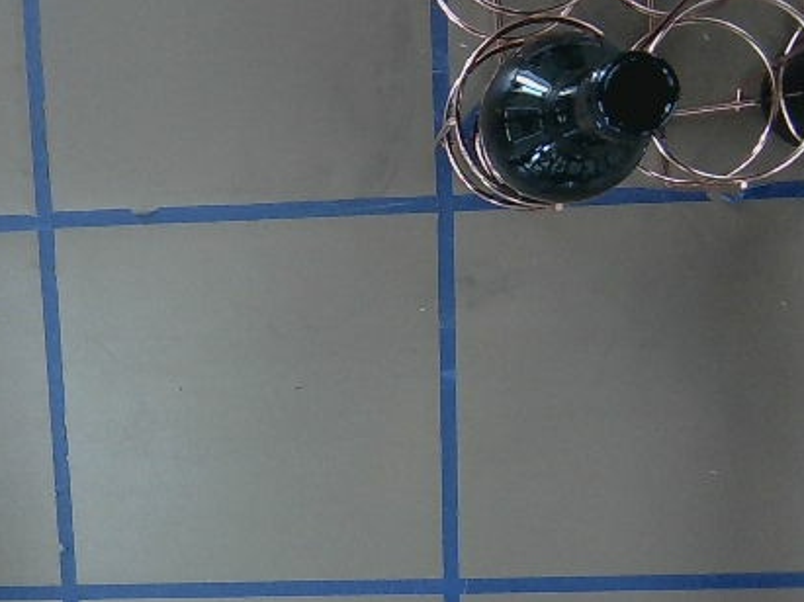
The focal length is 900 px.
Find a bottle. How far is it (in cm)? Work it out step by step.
Position in the image: (542, 143)
Endpoints: (502, 68), (638, 159)
Size in the image = sqrt((638 - 502)^2 + (159 - 68)^2) = 164 px
Physical size: about 6.9 cm
Distance from the camera = focal length * physical size / size in the image = 900 * 6.9 / 164 = 37.9 cm
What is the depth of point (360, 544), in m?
0.570
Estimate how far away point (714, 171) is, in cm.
53.1
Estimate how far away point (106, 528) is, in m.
0.577
